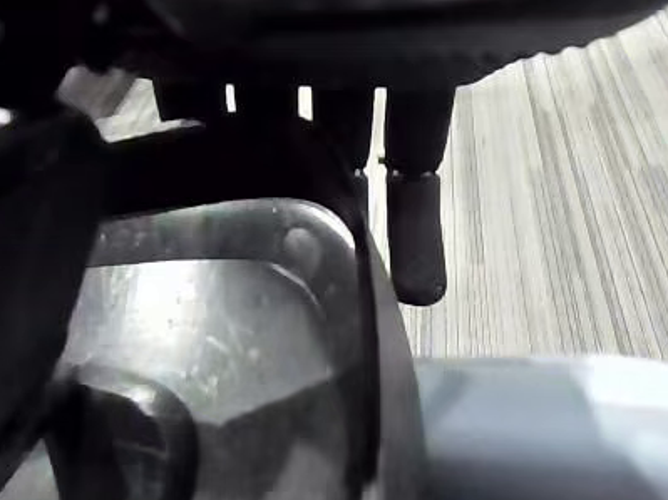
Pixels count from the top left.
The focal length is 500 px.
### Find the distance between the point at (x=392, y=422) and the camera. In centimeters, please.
Estimated at 7.4 cm.

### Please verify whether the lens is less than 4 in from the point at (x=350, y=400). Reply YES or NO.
YES

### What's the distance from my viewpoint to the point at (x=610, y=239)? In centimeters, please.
Somewhere near 73.4 cm.

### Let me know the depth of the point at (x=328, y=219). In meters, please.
That's 0.083 m.

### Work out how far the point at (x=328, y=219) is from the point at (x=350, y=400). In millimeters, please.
28 mm or so.

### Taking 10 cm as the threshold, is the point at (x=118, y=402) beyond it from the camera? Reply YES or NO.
NO

